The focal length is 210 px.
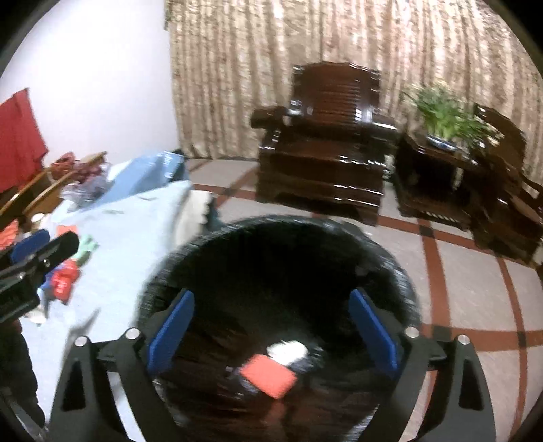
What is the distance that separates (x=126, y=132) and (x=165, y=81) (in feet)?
2.72

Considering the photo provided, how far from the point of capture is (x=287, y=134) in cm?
131.8

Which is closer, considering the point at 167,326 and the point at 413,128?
the point at 167,326

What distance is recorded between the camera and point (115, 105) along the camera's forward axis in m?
1.34

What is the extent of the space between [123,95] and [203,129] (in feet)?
3.53

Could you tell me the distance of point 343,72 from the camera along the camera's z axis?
1216 mm

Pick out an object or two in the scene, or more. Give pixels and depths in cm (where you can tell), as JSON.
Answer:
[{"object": "plant", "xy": [445, 122]}, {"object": "dark wooden armchair", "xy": [326, 143], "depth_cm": 137.2}, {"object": "orange foam net", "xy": [270, 376]}, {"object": "black-lined trash bin", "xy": [384, 253], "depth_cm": 26.3}, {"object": "white paper wad", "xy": [288, 350], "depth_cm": 40.0}]

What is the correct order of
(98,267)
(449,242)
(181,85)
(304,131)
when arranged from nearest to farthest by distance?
1. (98,267)
2. (449,242)
3. (304,131)
4. (181,85)

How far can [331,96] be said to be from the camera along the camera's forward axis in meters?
1.35

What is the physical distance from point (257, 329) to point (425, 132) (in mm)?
1631

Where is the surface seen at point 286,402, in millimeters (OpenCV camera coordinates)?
(26, 317, 293)

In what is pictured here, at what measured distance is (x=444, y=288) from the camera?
748 millimetres

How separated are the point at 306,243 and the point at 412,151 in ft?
4.00

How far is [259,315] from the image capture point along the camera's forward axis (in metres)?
0.41

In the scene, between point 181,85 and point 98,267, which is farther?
point 181,85

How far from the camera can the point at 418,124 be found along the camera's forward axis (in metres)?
1.25

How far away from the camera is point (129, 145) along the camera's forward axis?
1695 mm

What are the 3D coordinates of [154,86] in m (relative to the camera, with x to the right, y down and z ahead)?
(-1.351, -1.673, 1.679)
